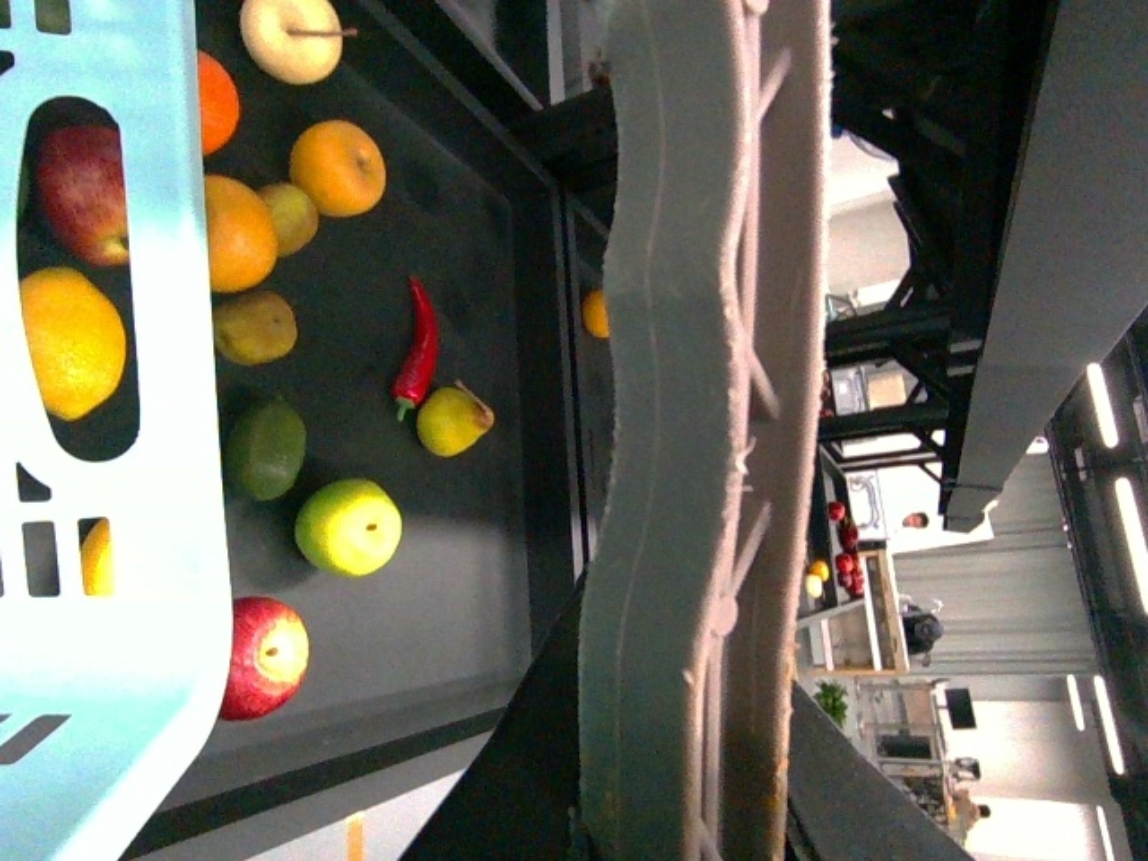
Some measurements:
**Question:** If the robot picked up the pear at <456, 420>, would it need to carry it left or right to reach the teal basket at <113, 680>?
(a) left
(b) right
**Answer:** a

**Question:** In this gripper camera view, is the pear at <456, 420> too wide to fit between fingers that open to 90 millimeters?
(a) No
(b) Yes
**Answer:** a

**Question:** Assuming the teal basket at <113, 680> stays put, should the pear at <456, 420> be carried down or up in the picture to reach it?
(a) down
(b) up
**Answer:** a

